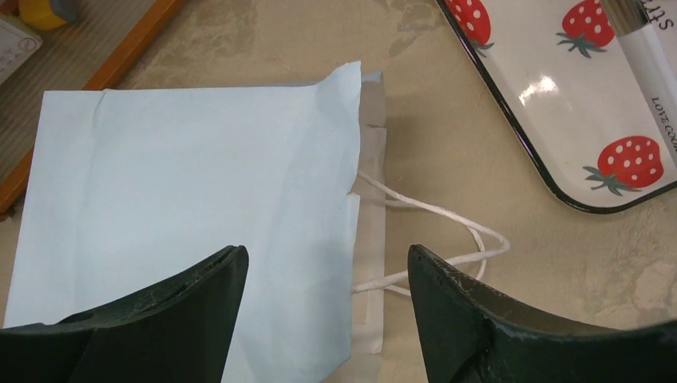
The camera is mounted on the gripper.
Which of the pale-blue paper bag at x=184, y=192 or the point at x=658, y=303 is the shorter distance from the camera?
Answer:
The pale-blue paper bag at x=184, y=192
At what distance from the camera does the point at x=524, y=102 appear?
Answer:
31.3 cm
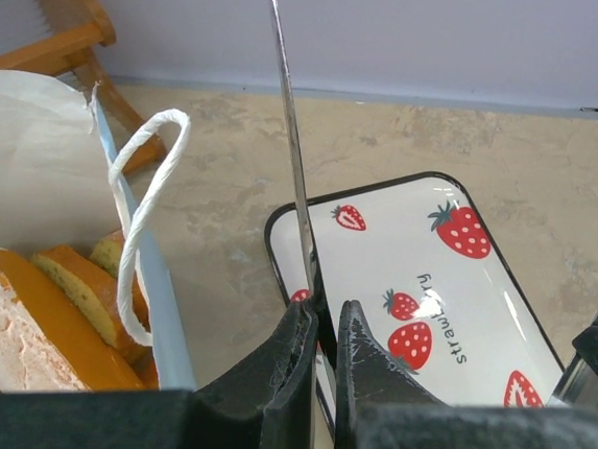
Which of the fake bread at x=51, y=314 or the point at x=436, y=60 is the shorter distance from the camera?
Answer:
The fake bread at x=51, y=314
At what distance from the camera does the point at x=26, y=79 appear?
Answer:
26.0 cm
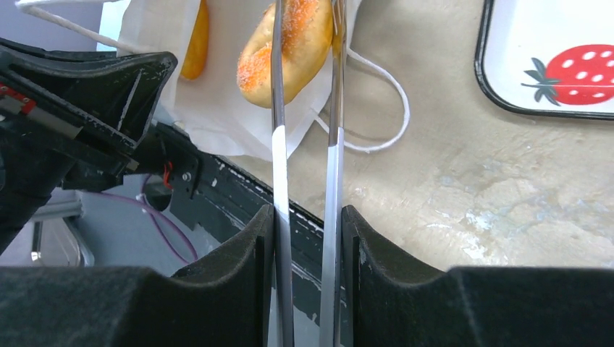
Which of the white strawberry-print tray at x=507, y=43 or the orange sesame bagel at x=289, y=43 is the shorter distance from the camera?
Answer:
The orange sesame bagel
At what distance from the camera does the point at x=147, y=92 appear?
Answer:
24.0 cm
